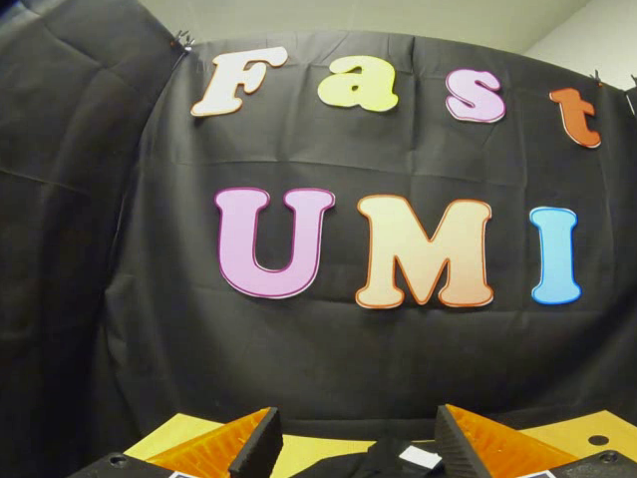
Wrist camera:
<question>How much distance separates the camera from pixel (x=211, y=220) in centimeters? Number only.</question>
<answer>78.1</answer>
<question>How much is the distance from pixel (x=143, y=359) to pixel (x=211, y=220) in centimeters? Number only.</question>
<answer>48.9</answer>
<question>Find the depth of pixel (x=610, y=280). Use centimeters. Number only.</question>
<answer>58.0</answer>
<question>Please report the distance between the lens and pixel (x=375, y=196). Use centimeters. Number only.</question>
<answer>73.6</answer>
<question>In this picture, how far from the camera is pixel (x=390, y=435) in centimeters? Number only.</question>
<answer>65.6</answer>
